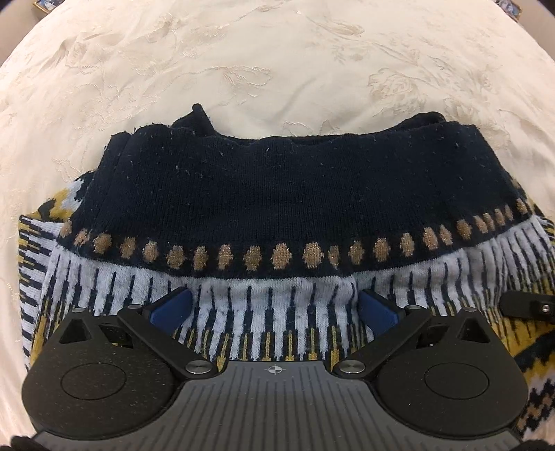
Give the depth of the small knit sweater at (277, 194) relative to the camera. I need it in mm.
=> It's roughly 135 millimeters from the lens.
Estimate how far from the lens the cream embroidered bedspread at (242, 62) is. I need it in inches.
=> That's 6.9 inches.
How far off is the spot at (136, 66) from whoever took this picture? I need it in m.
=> 0.186 meters from the camera.
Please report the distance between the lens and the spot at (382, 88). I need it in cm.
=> It's roughly 16.4 centimeters from the lens.
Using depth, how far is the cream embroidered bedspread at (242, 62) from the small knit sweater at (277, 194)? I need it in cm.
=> Just about 12.6 centimeters.
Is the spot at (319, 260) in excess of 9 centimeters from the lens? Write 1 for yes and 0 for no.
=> 1
